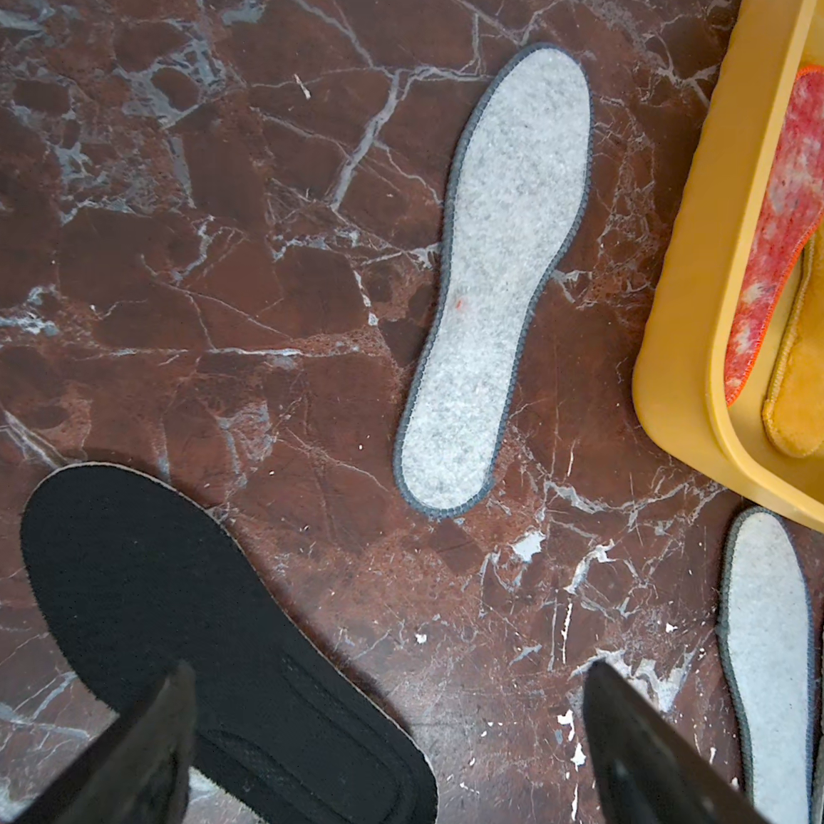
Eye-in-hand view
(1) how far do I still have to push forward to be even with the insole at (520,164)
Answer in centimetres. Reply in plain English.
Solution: The gripper's remaining advance to be level with the insole at (520,164) is 23.9 centimetres.
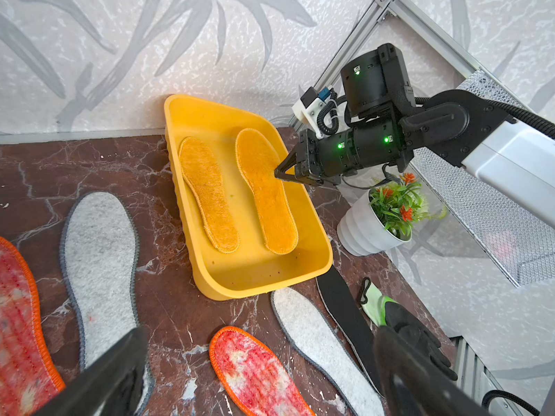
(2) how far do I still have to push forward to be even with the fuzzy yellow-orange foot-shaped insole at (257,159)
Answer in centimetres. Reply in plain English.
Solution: The gripper's remaining advance to be level with the fuzzy yellow-orange foot-shaped insole at (257,159) is 39.2 centimetres.
